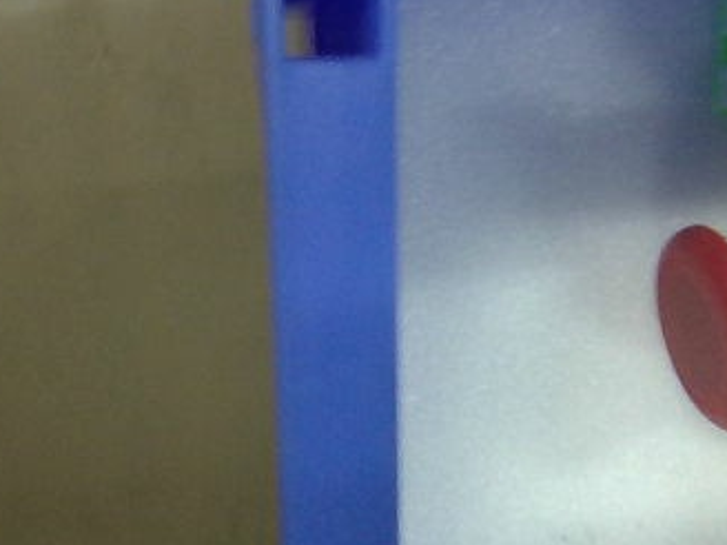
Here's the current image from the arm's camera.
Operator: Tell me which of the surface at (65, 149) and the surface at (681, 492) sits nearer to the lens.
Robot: the surface at (681, 492)
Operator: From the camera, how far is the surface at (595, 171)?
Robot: roughly 217 mm
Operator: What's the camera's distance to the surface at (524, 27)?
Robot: roughly 211 mm
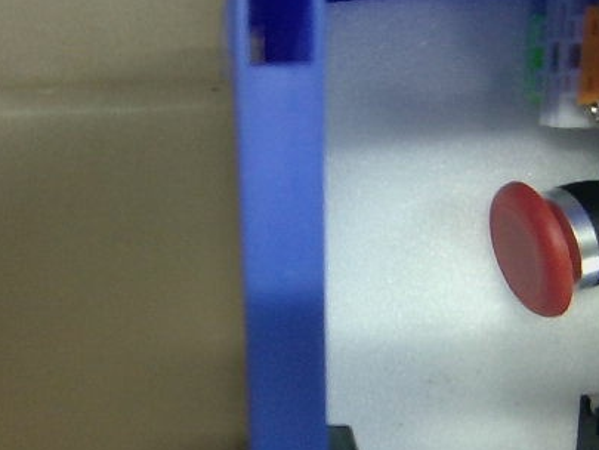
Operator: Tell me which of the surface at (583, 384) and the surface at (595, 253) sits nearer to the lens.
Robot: the surface at (595, 253)
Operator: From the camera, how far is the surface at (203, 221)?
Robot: roughly 257 mm
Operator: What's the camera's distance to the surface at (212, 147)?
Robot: roughly 252 mm
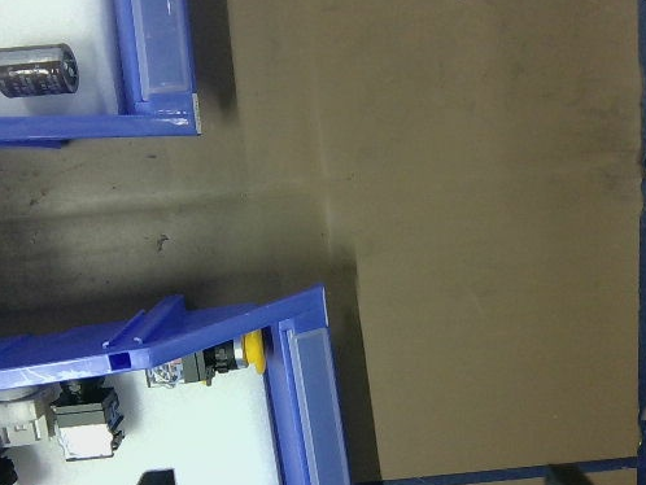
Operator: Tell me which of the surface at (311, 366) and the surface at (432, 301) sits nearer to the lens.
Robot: the surface at (311, 366)
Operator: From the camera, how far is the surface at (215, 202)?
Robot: roughly 420 mm
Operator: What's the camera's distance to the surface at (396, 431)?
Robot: roughly 450 mm
